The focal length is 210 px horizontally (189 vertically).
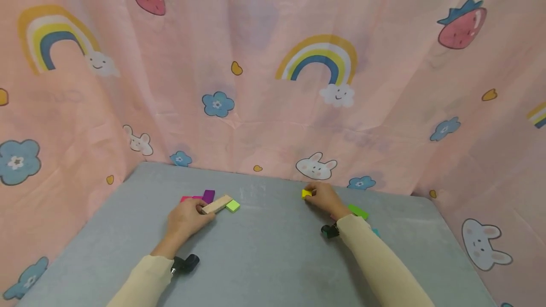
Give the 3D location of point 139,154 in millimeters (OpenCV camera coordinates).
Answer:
(-424, 4, 691)

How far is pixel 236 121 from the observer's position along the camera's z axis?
581 mm

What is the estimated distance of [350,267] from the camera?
50.7 cm

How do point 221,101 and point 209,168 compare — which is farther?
point 209,168

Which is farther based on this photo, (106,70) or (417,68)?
(106,70)

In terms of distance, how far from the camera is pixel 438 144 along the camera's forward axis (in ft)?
1.909

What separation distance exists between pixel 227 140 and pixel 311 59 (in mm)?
333

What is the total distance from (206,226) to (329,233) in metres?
0.318

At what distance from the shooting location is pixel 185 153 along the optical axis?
685 mm

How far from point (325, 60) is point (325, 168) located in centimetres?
35.8

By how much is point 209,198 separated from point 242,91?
1.145 feet

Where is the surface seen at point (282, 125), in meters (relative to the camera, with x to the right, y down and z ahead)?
(0.049, -0.088, 0.583)

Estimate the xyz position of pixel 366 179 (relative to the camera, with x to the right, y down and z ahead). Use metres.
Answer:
(0.330, 0.094, 0.671)

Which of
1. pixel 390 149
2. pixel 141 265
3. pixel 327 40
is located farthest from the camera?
pixel 390 149

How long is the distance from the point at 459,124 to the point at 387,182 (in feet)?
0.845

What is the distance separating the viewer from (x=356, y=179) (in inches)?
26.70

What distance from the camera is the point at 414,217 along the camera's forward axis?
2.059 ft

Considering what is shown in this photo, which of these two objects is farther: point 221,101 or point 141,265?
point 221,101

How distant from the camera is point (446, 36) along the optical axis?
40.0 cm

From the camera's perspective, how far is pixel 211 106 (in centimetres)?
55.4

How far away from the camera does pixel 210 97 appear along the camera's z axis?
1.759 ft

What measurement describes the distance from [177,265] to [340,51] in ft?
1.994

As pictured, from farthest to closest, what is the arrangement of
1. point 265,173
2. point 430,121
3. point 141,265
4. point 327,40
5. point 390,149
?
point 265,173 → point 390,149 → point 430,121 → point 327,40 → point 141,265
